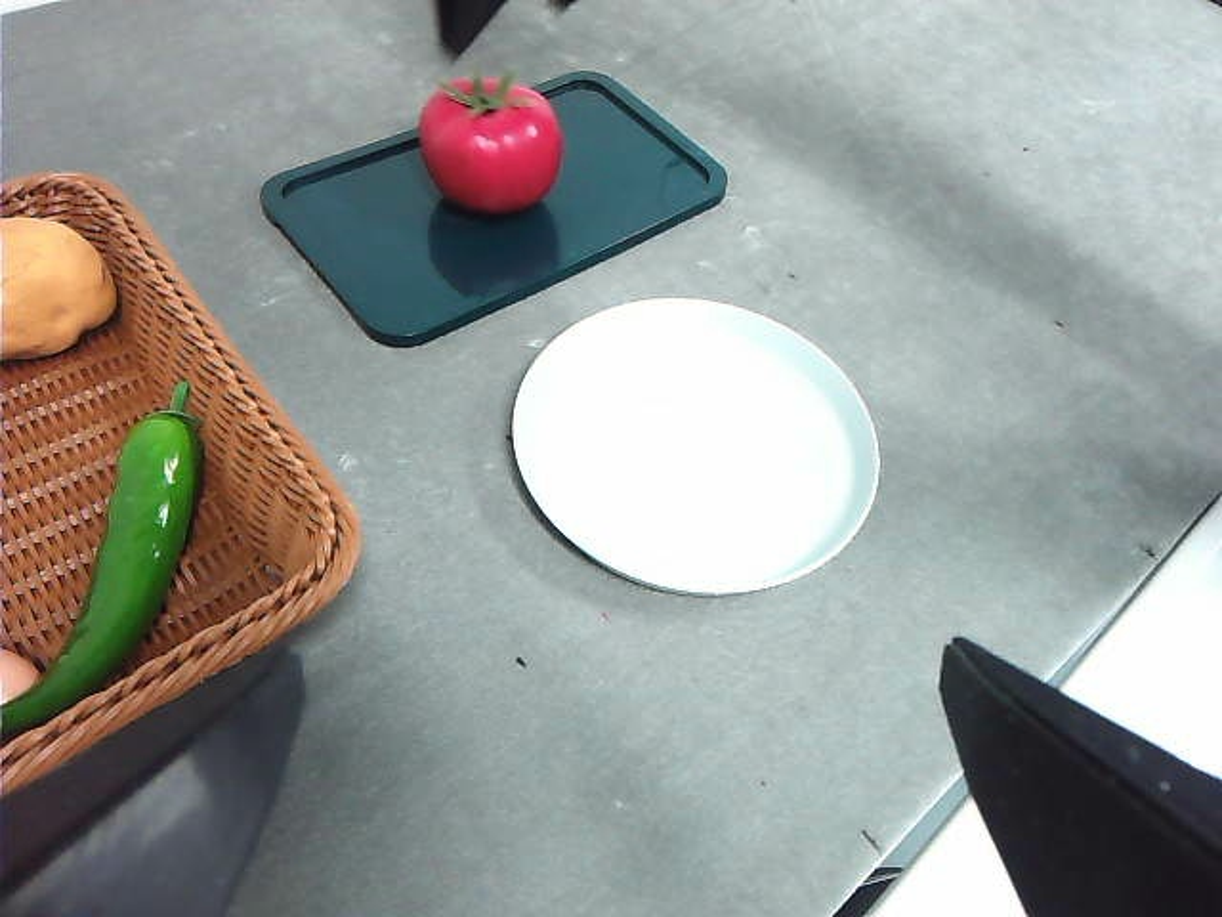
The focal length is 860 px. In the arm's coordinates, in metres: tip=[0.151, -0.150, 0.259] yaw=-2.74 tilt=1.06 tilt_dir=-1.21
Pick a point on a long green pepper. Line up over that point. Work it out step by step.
Long green pepper: at (125, 554)
Spot straight below the gripper: below the picture
Offset right in the picture ≈ -0.189 m
Offset up in the picture ≈ 0.139 m
Picture right, in the arm's axes = (cos(yaw), sin(yaw)) = (cos(-2.74), sin(-2.74)) = (-0.920, -0.391)
Picture up, in the arm's axes = (-sin(yaw), cos(yaw)) = (0.391, -0.920)
Move = offset right · picture right + offset up · picture up = -0.189 · (-0.920, -0.391) + 0.139 · (0.391, -0.920) = (0.228, -0.054) m
Goal = tip + move = (0.151, -0.150) + (0.228, -0.054) = (0.379, -0.204) m
Length of the move = √(0.228² + (-0.054)²) = 0.234 m
Lined up to begin with (within 0.02 m)? 0.234 ≥ 0.02, so no
